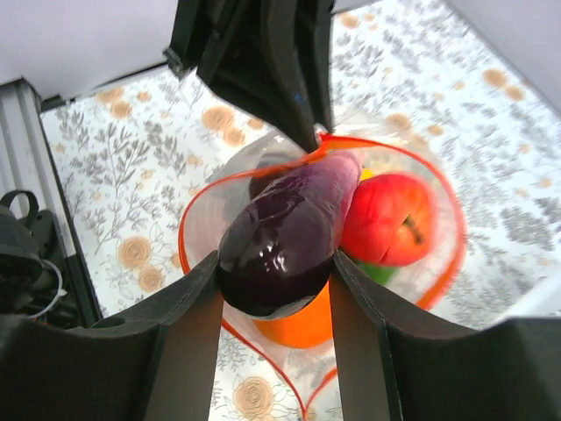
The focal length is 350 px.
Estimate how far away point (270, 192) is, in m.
0.148
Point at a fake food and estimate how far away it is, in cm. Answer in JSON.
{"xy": [390, 220], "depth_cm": 21.3}
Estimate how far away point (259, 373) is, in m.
0.367
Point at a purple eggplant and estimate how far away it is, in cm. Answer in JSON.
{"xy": [285, 231], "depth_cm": 12.2}
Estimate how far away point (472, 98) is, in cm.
53.6
